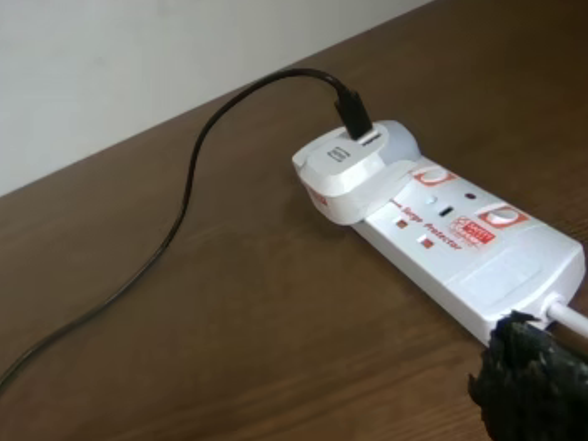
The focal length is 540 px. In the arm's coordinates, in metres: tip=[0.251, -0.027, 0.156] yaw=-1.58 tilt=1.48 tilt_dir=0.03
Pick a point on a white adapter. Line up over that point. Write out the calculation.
White adapter: pixel (488, 259)
Where the gripper would land: below the picture
Gap right in the picture ≈ 0.072 m
Gap up in the picture ≈ 0.137 m
Picture right, in the arm's axes = (cos(yaw), sin(yaw)) = (cos(-1.58), sin(-1.58)) = (-0.009, -1.000)
Picture up, in the arm's axes = (-sin(yaw), cos(yaw)) = (1.000, -0.009)
Move = gap right · picture right + gap up · picture up = 0.072 · (-0.009, -1.000) + 0.137 · (1.000, -0.009) = (0.136, -0.073) m
Target = tip + move = (0.251, -0.027) + (0.136, -0.073) = (0.387, -0.100) m
Length of the move = √(0.136² + (-0.073)²) = 0.154 m
Lined up to begin with (within 0.02 m)? 0.154 ≥ 0.02, so no
